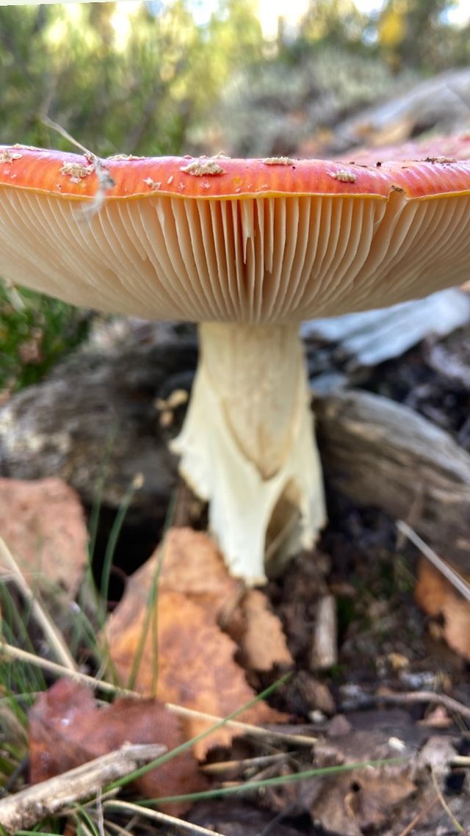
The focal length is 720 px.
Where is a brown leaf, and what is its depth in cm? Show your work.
Position in the image: (185, 637)
Edges: (168, 533), (215, 744)
Size in pixels = √((215 - 168)² + (744 - 533)²) = 216 px
Real size ≈ 7.2 cm
Distance = focal length × real size / size in pixels = 720 × 7.2 / 216 = 24.0 cm
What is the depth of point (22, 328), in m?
0.286
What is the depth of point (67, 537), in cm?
26.6
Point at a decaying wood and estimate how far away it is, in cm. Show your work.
Position in the image: (324, 635)
Edges: (322, 670), (327, 595)
Size in pixels = √((327 - 322)² + (670 - 595)²) = 75 px
Real size ≈ 2.7 cm
Distance = focal length × real size / size in pixels = 720 × 2.7 / 75 = 25.9 cm
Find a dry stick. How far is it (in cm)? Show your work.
Position in the image: (242, 763)
Edges: (202, 770), (288, 756)
Size in pixels = √((288 - 202)² + (770 - 756)²) = 87 px
Real size ≈ 2.6 cm
Distance = focal length × real size / size in pixels = 720 × 2.6 / 87 = 21.5 cm
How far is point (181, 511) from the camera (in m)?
0.299
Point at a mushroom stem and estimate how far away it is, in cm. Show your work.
Position in the image: (254, 443)
Edges: (241, 325), (264, 579)
Size in pixels = √((264 - 241)² + (579 - 325)²) = 255 px
Real size ≈ 9.7 cm
Distance = focal length × real size / size in pixels = 720 × 9.7 / 255 = 27.4 cm
